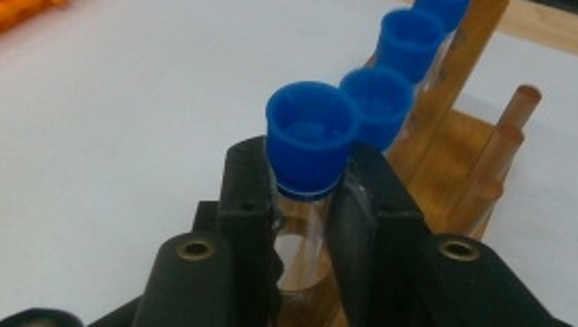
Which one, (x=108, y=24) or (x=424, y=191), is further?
(x=108, y=24)

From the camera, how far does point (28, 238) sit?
0.215 m

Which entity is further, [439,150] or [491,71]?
[491,71]

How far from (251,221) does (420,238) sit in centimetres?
2.7

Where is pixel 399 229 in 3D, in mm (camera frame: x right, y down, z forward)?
(17, 10, 73)

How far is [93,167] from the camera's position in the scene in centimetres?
24.5

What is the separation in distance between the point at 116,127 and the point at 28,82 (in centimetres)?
7.8

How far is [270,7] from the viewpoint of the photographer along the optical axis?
35.8cm

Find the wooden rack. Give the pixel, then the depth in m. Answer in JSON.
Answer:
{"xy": [463, 144], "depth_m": 0.250}

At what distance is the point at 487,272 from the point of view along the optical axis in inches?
2.63

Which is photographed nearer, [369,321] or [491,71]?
[369,321]

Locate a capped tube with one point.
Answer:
(311,139)

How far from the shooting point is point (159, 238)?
0.719 feet

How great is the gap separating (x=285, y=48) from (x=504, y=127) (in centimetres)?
17.9

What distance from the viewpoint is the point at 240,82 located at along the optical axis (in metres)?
0.298

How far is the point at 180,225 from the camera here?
22.5 cm

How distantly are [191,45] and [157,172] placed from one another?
11.5 cm

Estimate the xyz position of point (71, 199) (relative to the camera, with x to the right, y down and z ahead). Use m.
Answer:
(-0.111, 0.019, 0.231)

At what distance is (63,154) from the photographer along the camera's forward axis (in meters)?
0.250
